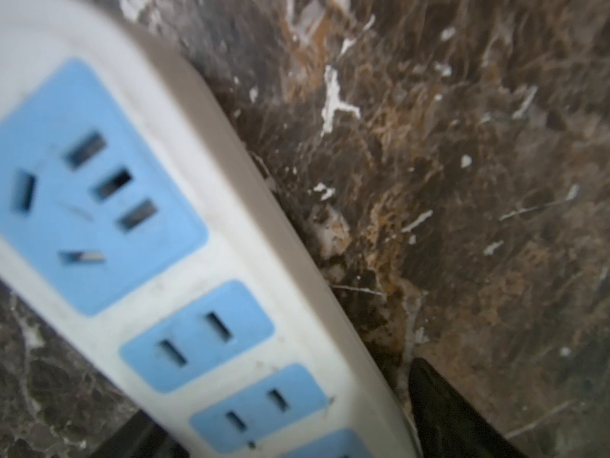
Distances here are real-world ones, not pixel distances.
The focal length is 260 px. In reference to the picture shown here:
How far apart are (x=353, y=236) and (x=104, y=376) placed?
0.342 ft

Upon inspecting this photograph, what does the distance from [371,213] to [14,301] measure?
4.73 inches

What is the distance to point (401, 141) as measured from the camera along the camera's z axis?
0.072 meters

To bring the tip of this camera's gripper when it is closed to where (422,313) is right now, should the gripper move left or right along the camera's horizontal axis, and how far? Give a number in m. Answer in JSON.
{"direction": "right", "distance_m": 0.042}

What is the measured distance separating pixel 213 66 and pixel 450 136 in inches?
2.62

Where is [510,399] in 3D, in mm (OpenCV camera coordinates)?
(85, 66, 106)

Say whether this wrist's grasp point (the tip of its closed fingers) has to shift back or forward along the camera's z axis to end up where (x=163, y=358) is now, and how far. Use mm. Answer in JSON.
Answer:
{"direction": "back", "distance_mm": 39}

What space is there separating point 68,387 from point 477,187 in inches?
6.25

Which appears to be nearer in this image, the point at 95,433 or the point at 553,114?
the point at 553,114

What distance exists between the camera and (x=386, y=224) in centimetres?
8.0

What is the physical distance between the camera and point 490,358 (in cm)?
9.8

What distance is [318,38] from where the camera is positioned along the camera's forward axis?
0.064m

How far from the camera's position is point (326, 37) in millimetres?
64

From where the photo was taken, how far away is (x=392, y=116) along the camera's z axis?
0.070 m

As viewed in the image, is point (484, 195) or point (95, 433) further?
point (95, 433)

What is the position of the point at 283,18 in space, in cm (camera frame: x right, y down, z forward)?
(-0.5, -4.8, 6.2)

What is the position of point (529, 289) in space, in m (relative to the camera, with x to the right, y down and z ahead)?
(0.078, 0.020, 0.089)

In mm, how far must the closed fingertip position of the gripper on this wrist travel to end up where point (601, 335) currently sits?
113

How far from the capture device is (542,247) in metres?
0.084

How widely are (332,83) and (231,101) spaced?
0.089 ft

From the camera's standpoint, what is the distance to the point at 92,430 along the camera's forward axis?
0.105 meters

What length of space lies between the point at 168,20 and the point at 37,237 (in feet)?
0.175

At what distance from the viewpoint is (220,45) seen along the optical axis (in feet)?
0.209

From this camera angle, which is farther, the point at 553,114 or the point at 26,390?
the point at 26,390

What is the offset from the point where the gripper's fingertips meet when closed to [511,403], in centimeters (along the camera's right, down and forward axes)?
(8.7, 1.8, 1.2)
